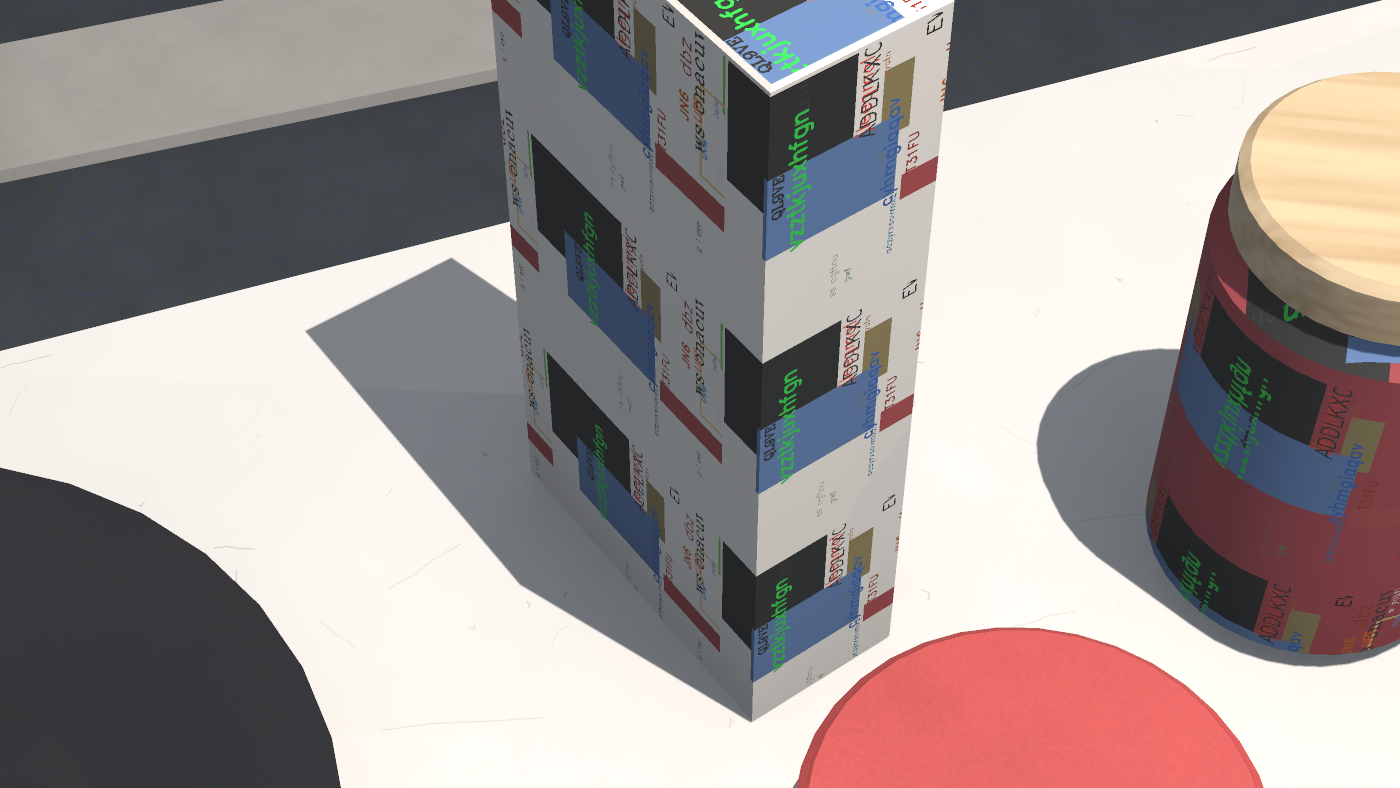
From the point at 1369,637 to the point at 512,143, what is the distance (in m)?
0.204

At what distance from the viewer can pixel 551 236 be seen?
466 mm

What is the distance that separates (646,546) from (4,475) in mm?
141

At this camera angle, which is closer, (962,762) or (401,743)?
(962,762)

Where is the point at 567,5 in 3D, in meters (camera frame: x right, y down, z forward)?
(-0.023, -0.067, 0.411)

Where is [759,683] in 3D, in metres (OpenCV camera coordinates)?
(0.012, 0.059, 0.488)

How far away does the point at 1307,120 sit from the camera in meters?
0.453

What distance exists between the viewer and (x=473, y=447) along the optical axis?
54.6cm

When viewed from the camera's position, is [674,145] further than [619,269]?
No

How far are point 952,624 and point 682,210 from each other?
0.468 ft

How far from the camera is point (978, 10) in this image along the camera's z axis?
203.3 cm

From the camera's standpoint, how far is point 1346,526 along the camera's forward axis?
46.8 centimetres

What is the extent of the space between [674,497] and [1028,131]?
0.188m

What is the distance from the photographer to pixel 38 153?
189.9cm

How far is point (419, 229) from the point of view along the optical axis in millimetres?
1862

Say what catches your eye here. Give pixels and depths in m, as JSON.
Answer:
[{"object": "box", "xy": [727, 303], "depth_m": 0.413}]

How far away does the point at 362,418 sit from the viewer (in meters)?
0.551

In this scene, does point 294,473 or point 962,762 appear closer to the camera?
point 962,762
